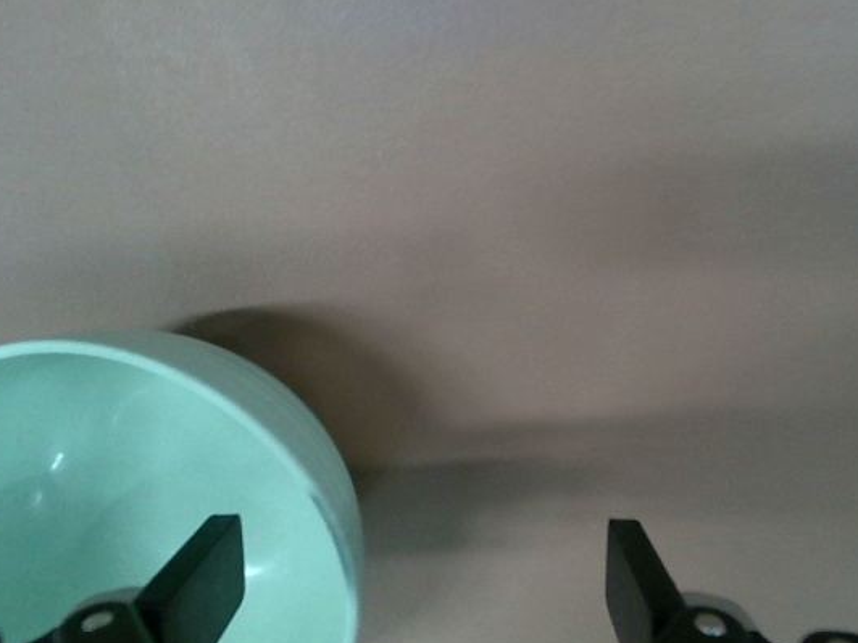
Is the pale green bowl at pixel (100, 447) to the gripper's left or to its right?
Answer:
left
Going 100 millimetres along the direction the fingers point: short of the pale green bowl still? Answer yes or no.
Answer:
no
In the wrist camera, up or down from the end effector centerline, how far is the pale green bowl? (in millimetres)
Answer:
4 up
